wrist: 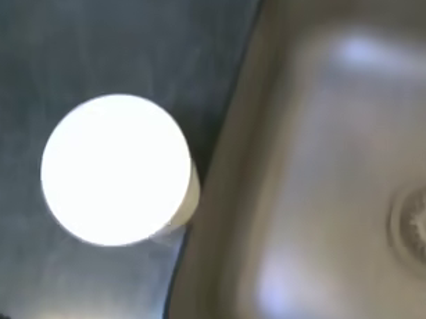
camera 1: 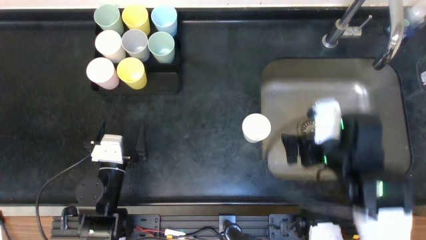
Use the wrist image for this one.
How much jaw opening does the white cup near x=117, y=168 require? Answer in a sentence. I'd estimate 0.072 m.
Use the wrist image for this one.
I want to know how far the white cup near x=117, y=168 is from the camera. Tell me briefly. Maybe 0.217 m.
